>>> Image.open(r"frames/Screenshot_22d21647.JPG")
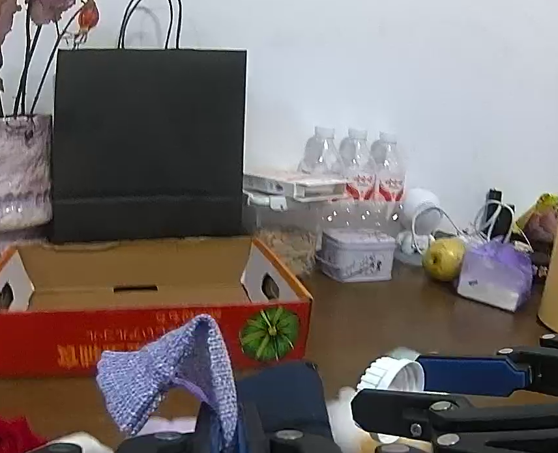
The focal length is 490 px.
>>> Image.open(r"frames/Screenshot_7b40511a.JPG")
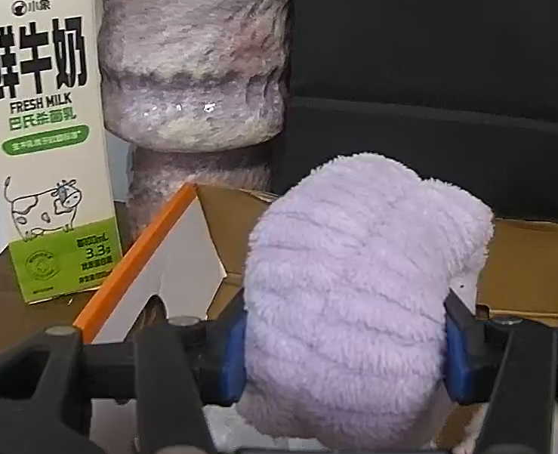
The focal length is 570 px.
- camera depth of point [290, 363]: 120 mm
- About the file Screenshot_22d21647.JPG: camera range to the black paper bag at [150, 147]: 616 mm
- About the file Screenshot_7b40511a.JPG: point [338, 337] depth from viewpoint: 117 mm
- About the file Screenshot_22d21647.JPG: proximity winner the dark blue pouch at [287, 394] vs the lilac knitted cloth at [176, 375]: the lilac knitted cloth
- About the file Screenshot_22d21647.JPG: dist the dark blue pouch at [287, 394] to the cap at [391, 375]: 127 mm
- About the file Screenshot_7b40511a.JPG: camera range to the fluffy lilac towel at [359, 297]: 120 mm
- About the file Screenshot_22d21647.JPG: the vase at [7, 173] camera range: 540 mm
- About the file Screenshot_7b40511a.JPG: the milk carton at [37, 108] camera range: 287 mm
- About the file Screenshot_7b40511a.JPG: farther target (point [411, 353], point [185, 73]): point [185, 73]
